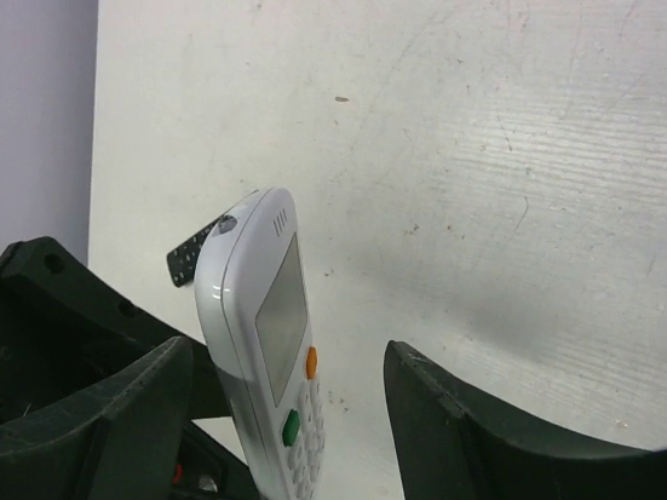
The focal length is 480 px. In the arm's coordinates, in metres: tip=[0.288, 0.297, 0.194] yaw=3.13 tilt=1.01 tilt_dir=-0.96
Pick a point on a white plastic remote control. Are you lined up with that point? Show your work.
White plastic remote control: at (251, 289)
Going straight down, the gripper lands at: (285, 348)
Gap right in the image ≈ 0.014 m (measured in the arm's xy plane; from this camera angle, the point appears left of the landing spot)
Gap up in the image ≈ 0.022 m
Image right, in the arm's axes = (cos(yaw), sin(yaw)) = (cos(3.13), sin(3.13)) = (-1.000, 0.012)
Image up, in the arm's axes = (-sin(yaw), cos(yaw)) = (-0.012, -1.000)
Move = gap right * image right + gap up * image up = 0.014 * (-1.000, 0.012) + 0.022 * (-0.012, -1.000) = (-0.014, -0.022) m
Target = tip + move = (0.288, 0.297) + (-0.014, -0.022) = (0.274, 0.275) m
Length of the move = sqrt((-0.014)^2 + (-0.022)^2) = 0.026 m
Lined up (within 0.02 m)? 0.026 >= 0.02, so no
